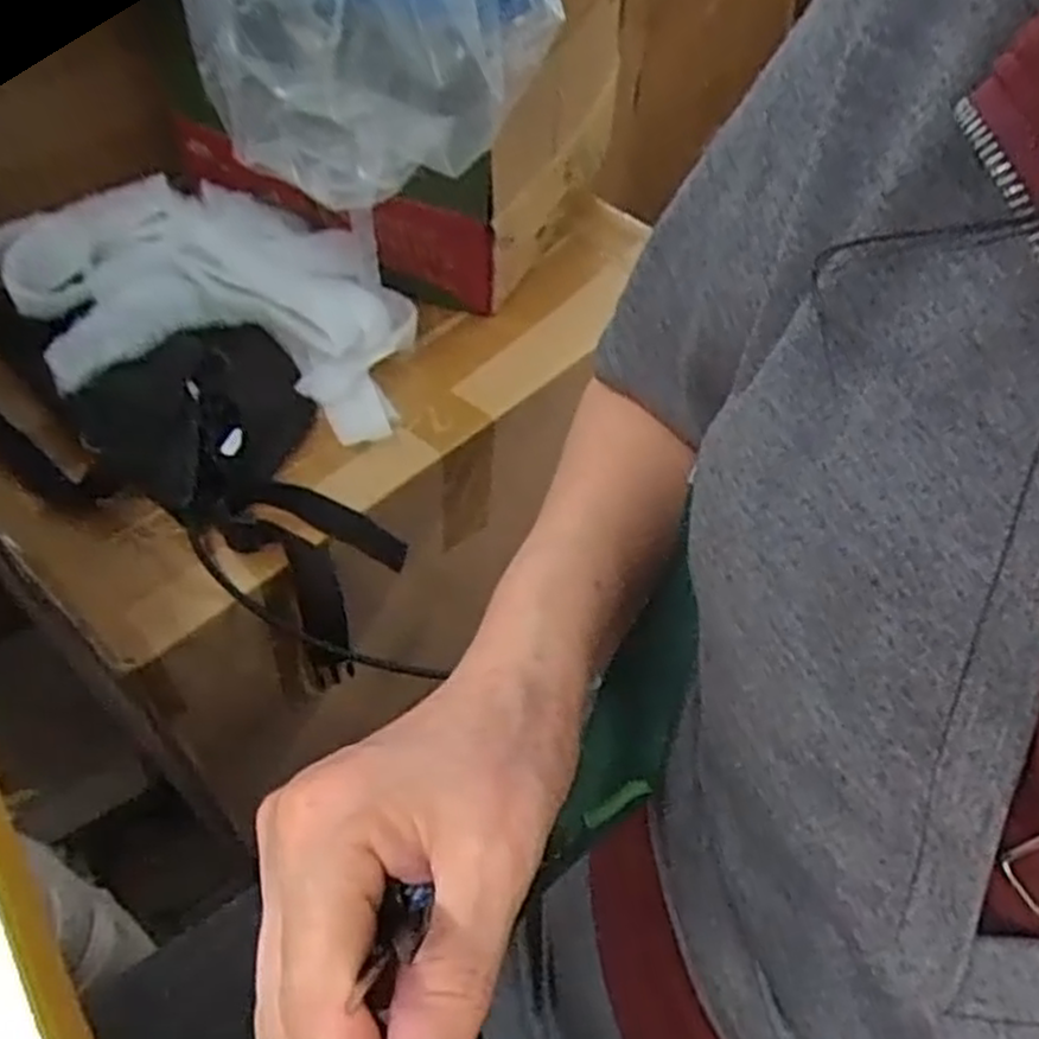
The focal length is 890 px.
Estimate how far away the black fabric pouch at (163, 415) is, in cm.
60.6
